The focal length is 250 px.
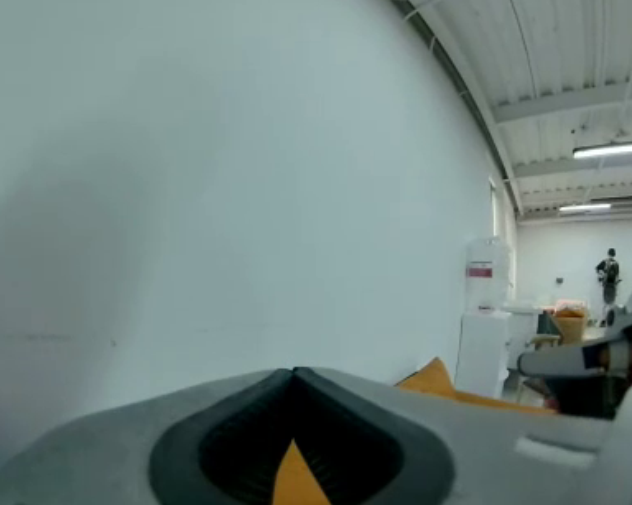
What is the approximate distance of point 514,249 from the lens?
477.8 cm

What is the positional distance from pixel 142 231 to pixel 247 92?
14.53 inches

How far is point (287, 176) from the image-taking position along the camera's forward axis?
54.6cm

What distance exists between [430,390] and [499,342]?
894 millimetres

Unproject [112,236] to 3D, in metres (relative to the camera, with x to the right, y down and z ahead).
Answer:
(-0.308, -0.026, 0.309)

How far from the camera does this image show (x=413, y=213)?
0.98m

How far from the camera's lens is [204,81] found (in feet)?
1.34

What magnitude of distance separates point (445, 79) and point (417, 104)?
0.92m

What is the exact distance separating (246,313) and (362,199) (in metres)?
0.48

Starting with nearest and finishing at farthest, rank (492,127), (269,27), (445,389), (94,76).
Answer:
(94,76) → (269,27) → (445,389) → (492,127)

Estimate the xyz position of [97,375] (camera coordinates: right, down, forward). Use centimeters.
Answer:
(-33.1, 19.2, 27.7)

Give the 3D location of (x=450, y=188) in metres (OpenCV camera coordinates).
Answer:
(0.785, -0.373, 1.352)

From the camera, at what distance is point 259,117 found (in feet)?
1.63

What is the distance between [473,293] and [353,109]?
1.35 meters

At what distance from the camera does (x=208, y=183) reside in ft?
1.38

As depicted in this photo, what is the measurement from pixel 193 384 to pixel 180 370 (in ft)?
0.12

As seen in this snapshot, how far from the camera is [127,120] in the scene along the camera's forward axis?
12.50 inches

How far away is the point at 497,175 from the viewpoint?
329.9 centimetres

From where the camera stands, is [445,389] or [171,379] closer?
[171,379]

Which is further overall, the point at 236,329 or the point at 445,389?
the point at 445,389

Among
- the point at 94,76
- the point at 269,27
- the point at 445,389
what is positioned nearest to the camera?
the point at 94,76

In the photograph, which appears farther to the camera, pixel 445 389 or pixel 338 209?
pixel 445 389

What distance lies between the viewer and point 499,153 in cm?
273.7
